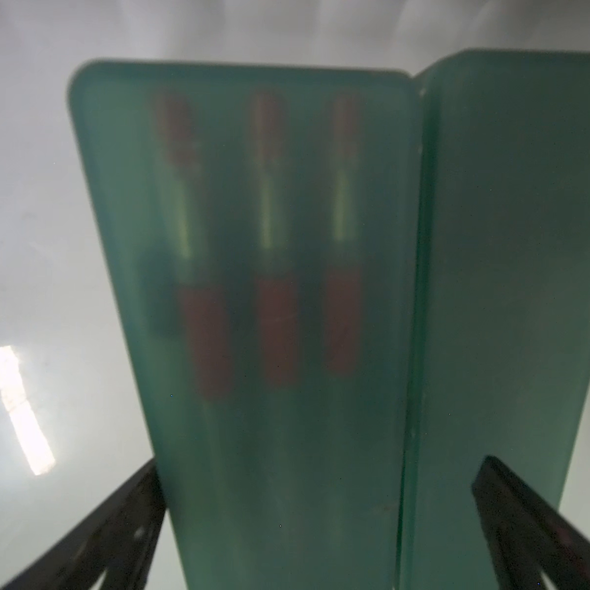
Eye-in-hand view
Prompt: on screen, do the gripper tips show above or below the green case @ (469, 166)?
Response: below

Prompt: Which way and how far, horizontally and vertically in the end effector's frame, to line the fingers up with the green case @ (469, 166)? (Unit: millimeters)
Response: right: 32, then up: 77

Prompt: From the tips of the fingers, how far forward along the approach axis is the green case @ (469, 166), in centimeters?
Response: 1.6

